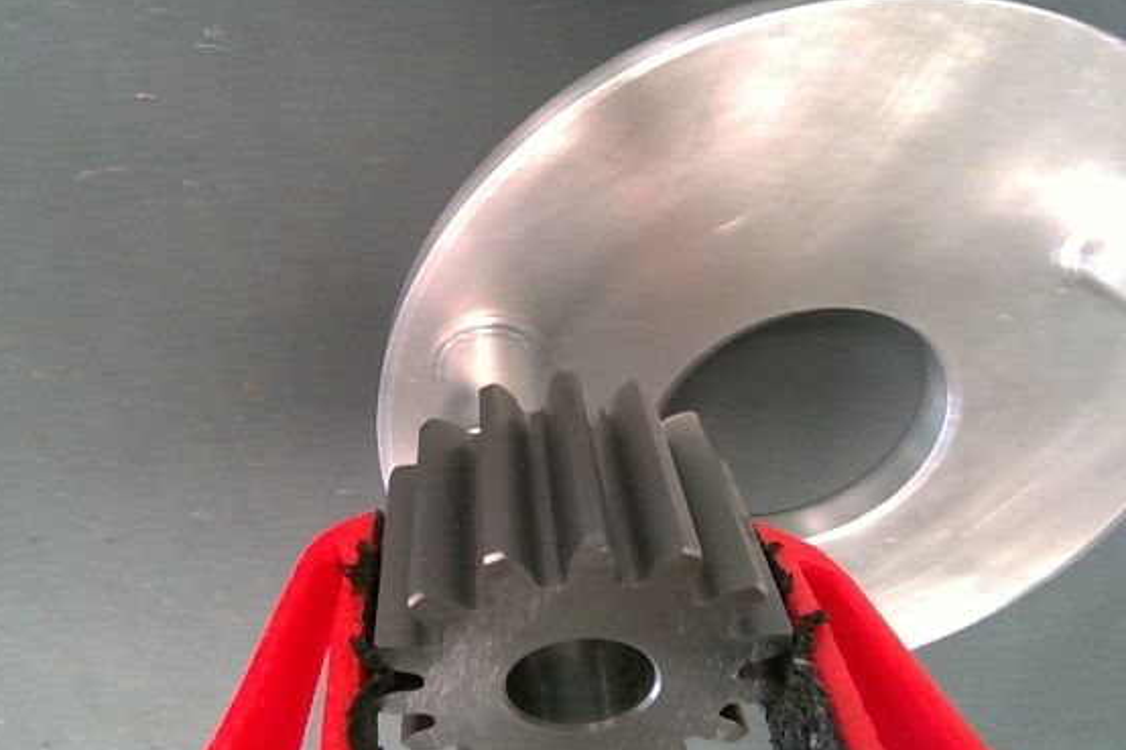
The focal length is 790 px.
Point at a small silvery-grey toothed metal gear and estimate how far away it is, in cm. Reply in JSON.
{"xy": [582, 612], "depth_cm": 7.3}
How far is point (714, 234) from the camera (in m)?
0.111
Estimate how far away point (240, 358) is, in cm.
12.6
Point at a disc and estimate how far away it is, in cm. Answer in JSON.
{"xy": [830, 218], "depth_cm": 11.0}
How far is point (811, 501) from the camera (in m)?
0.148
